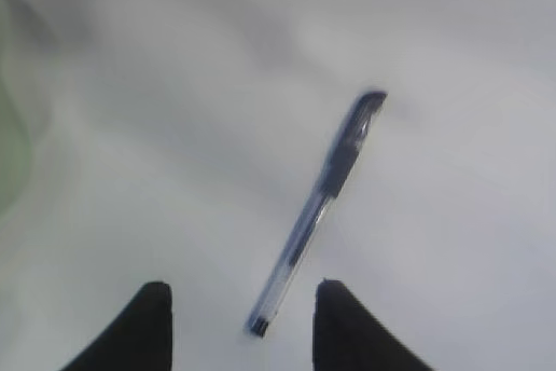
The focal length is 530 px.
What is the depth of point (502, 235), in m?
0.304
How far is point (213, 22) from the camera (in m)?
0.306
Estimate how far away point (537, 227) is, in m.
0.307
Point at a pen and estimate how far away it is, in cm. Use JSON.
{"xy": [339, 160], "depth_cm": 29.8}
